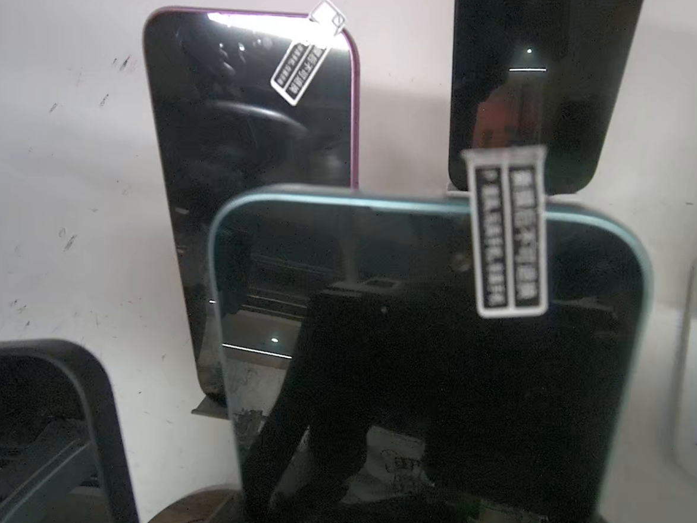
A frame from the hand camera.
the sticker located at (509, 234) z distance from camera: 6.0 centimetres
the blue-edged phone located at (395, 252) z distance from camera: 6.5 centimetres
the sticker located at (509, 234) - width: 1.1 centimetres
